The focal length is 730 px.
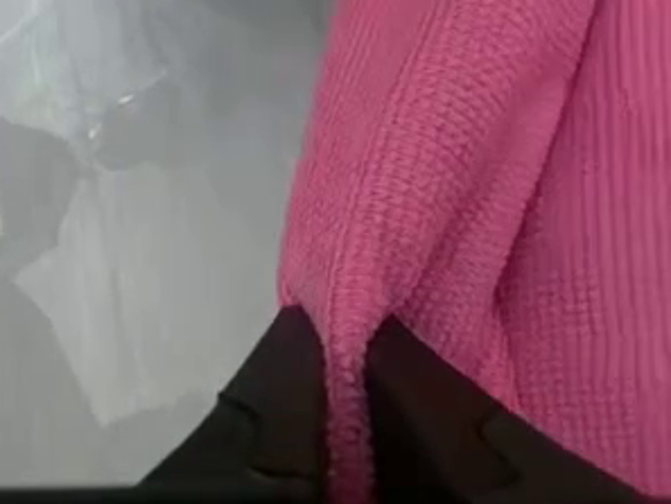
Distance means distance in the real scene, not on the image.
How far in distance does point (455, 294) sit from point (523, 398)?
0.02 metres

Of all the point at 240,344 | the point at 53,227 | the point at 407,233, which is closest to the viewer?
the point at 407,233

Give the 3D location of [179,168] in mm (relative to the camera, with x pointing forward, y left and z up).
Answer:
(183, 40, 21)

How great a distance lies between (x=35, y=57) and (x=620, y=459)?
0.20 meters

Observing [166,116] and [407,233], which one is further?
[166,116]

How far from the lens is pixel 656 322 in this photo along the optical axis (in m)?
0.12

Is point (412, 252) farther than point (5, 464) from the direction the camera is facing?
No

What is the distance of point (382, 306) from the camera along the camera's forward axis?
10.1 cm

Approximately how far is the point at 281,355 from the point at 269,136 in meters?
0.09

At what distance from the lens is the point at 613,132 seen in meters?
0.12

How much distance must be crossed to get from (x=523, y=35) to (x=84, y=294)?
0.14m

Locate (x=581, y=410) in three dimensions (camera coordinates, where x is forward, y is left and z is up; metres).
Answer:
(0.121, -0.039, -0.025)

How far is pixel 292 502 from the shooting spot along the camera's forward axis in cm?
3.8

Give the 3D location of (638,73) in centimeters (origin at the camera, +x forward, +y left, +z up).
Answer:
(12.4, -5.0, 3.0)

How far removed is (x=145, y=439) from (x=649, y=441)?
114 mm

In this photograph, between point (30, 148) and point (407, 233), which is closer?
point (407, 233)

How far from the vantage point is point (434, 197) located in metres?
0.11

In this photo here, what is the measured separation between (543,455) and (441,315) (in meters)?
0.05

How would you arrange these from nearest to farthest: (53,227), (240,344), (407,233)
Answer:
(407,233)
(240,344)
(53,227)

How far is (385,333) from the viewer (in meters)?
0.10

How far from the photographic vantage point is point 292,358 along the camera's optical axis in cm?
8.6

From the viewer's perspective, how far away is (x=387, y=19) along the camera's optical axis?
0.12 metres

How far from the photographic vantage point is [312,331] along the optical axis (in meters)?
0.10
